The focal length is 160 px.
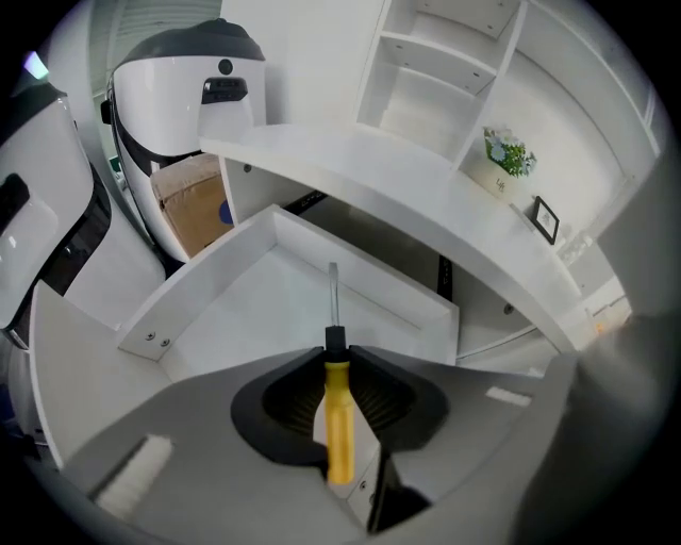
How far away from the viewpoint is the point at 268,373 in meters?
0.063

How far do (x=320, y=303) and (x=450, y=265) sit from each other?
315mm

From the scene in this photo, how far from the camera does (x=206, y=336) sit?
19.4 cm

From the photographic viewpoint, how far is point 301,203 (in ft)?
1.202

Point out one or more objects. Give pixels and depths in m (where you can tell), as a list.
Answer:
- screwdriver (338,425)
- open drawer (202,302): 0.204 m

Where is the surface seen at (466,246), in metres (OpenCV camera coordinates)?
(0.079, -0.015, 0.083)

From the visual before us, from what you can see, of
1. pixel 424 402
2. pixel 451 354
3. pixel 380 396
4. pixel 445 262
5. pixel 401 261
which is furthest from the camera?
pixel 401 261

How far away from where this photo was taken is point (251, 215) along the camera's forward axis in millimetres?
252

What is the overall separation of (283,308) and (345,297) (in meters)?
0.106

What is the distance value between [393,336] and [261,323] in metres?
0.216

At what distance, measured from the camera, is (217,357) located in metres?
0.184

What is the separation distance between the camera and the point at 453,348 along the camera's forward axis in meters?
0.172

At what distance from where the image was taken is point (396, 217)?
9.4 centimetres

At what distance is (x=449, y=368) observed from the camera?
61mm

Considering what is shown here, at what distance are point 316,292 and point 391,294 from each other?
12.5cm

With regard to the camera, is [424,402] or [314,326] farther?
[314,326]

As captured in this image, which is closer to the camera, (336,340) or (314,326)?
(336,340)

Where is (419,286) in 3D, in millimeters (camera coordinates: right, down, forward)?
(120, 25, 219)
